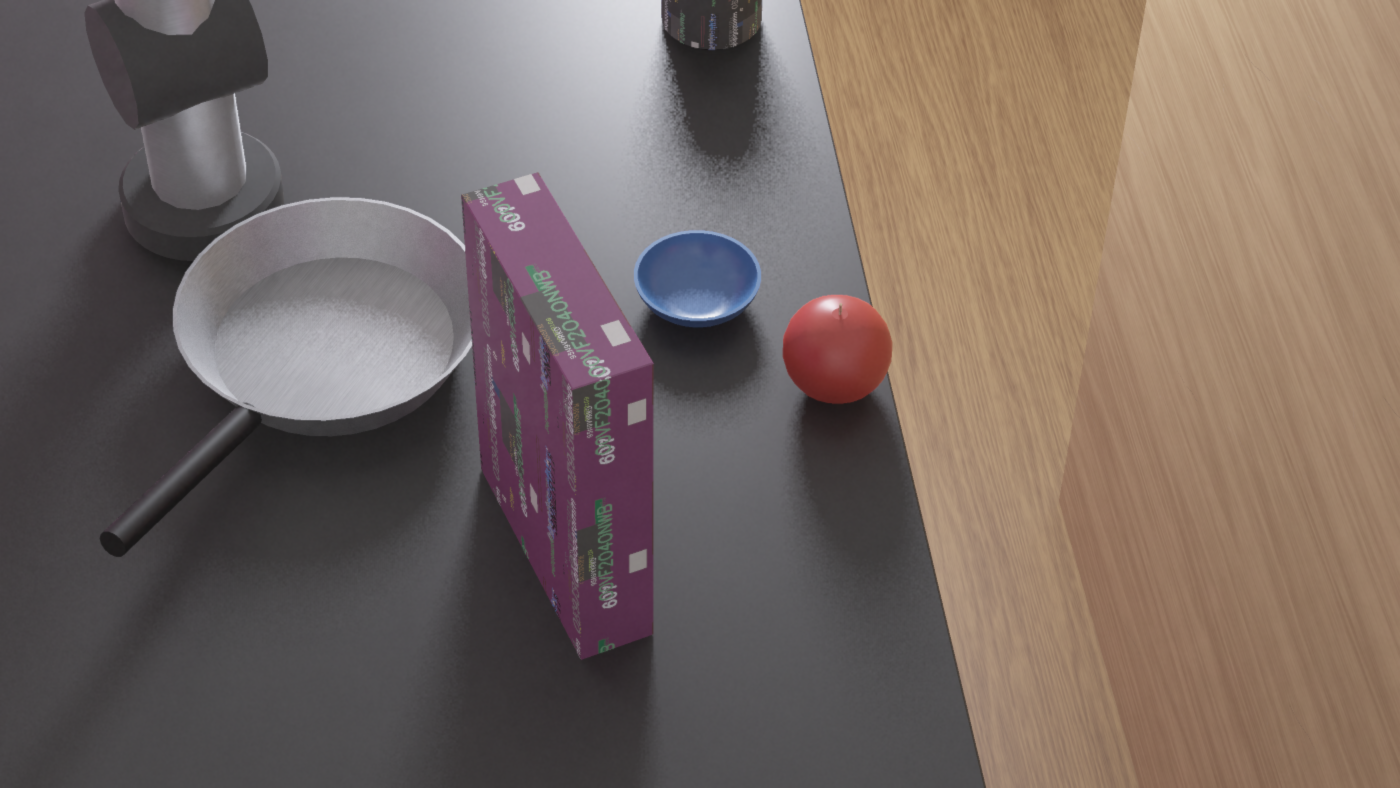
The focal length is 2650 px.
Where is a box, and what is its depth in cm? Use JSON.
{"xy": [562, 412], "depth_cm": 170.6}
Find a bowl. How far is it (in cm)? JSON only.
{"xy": [697, 278], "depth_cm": 212.7}
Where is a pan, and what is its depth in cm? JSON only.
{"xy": [312, 330], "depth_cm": 208.3}
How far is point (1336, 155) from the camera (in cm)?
204.9
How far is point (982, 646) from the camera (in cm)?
295.2
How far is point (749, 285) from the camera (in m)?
2.11
